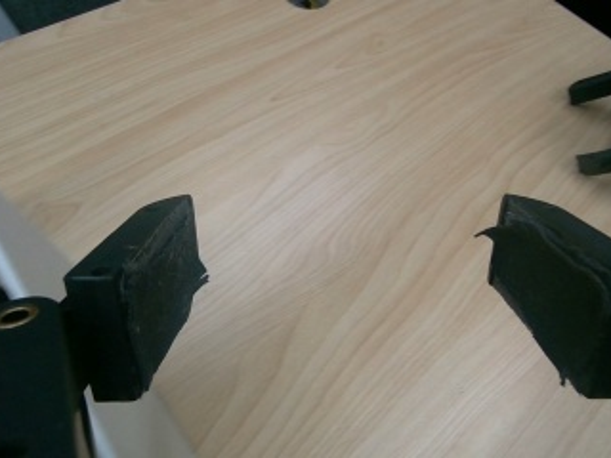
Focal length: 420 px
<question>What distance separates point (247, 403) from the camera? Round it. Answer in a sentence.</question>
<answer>Seen from the camera, point (247, 403) lies at a depth of 25 centimetres.</answer>
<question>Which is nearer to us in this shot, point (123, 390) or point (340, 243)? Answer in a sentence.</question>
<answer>Of point (123, 390) and point (340, 243), the lower depth value goes to point (123, 390).</answer>
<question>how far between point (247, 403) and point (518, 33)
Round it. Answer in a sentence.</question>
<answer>Measured point to point, point (247, 403) and point (518, 33) are 46 centimetres apart.</answer>
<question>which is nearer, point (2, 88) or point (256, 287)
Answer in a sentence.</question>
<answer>Of point (2, 88) and point (256, 287), the lower depth value goes to point (256, 287).</answer>
